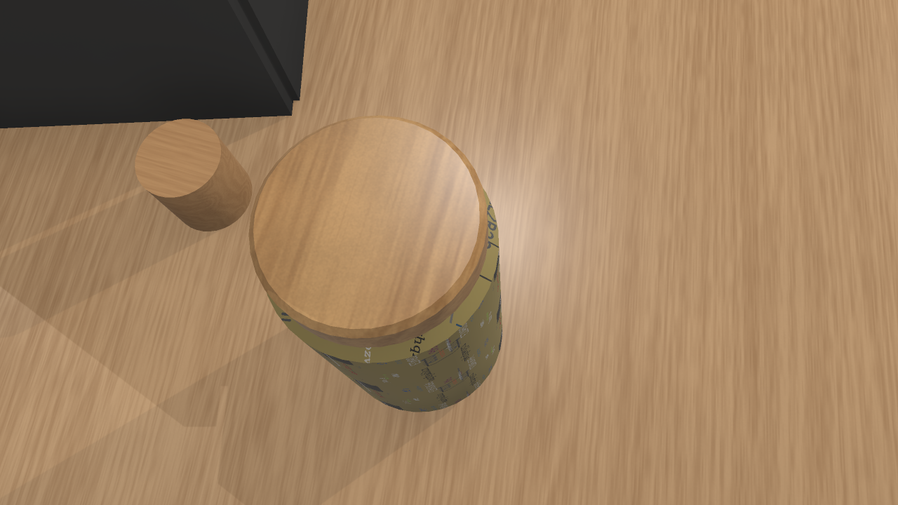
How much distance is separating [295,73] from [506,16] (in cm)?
11.7

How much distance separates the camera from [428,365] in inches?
8.31

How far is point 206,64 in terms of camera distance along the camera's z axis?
1.046 ft

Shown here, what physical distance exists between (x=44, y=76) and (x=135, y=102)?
0.133 ft

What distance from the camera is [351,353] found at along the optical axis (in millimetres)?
194

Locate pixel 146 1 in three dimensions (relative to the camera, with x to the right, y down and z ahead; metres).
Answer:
(-0.122, -0.102, 0.278)

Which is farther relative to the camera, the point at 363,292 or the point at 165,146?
the point at 165,146

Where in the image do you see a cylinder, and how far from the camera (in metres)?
(193, 174), 0.306 metres

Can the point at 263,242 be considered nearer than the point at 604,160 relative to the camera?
Yes

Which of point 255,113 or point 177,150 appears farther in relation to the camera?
point 255,113

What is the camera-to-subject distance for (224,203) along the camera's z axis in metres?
0.325

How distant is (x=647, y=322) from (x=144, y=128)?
0.275 meters

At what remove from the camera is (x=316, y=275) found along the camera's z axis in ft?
0.602

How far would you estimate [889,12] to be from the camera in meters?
0.352

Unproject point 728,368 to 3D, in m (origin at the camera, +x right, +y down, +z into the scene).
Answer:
(0.121, 0.050, 0.297)

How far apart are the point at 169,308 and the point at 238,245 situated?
0.144 ft

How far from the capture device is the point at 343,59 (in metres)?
0.370

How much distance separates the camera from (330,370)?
0.311 metres
